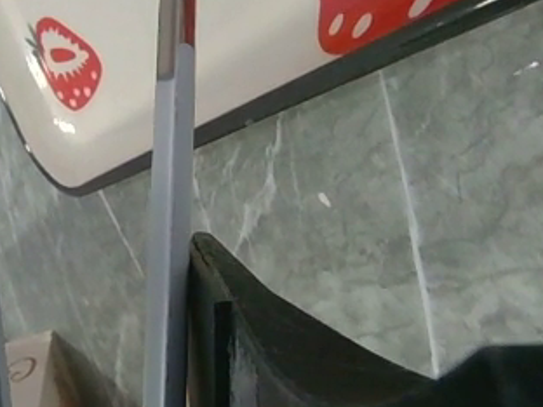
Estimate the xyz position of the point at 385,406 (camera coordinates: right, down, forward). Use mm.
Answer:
(6, 11, 46)

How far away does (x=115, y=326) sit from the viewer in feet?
1.465

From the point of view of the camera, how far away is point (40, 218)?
471 millimetres

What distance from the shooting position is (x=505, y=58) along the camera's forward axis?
18.2 centimetres

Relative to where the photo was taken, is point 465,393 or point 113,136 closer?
point 465,393

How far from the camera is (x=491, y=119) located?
0.632 feet

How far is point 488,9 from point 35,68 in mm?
266

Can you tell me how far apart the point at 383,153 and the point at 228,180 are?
7.9cm

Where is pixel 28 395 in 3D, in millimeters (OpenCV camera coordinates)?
(-154, 123, 468)

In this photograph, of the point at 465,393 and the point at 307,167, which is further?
the point at 307,167

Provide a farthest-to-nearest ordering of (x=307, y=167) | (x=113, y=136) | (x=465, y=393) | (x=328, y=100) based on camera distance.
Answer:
(x=113, y=136), (x=307, y=167), (x=328, y=100), (x=465, y=393)

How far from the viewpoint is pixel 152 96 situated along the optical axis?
0.969 ft

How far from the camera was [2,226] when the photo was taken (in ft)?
1.788

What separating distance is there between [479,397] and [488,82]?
0.512 ft

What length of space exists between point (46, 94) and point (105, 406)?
254 millimetres

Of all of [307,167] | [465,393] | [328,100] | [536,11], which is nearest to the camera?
[465,393]

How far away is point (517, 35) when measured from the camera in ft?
0.583

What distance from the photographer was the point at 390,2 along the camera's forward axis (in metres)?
0.184

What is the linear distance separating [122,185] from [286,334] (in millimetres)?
278

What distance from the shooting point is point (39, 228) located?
0.479 metres

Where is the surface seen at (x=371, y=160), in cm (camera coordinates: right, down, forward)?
(2.7, -1.3, 22.8)
